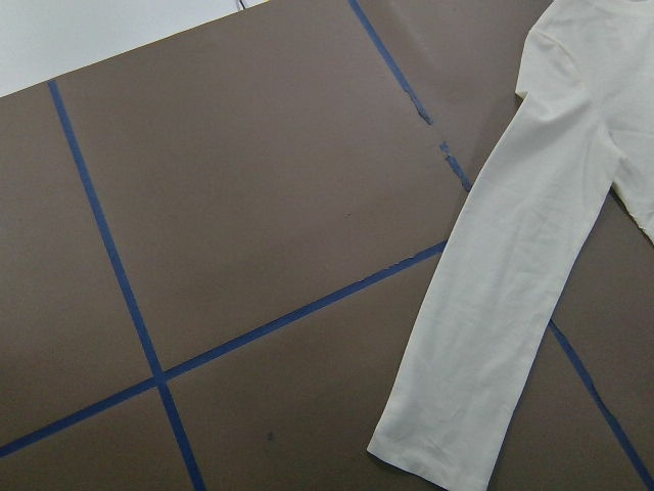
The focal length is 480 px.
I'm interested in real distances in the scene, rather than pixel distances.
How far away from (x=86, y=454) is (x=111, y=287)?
167 millimetres

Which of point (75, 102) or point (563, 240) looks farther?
point (75, 102)

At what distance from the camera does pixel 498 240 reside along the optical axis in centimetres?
54.0

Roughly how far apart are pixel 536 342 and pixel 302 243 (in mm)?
273

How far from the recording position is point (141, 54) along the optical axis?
607 millimetres

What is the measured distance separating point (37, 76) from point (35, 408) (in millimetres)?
418

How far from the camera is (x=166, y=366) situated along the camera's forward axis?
490mm

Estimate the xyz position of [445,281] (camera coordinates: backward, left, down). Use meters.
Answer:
(-0.524, -0.129, 0.037)

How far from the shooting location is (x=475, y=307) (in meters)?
0.52

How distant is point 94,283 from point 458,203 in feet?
1.37

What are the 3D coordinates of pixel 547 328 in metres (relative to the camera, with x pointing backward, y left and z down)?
(-0.511, -0.236, 0.087)

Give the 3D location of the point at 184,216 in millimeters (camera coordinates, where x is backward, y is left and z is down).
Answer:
(-540, 162, -36)

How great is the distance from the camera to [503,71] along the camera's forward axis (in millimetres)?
612

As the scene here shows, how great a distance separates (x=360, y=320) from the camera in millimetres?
510

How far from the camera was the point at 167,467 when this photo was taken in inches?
18.16

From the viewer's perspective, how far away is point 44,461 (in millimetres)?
459

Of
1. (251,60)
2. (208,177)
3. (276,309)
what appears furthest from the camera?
(251,60)

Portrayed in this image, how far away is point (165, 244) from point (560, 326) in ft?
1.45

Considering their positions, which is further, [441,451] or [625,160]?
[625,160]

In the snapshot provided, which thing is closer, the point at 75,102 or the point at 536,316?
the point at 536,316

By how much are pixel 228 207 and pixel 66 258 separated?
184 millimetres

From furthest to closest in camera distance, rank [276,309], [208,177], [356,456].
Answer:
[208,177] > [276,309] > [356,456]

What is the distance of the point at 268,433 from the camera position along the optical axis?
473mm
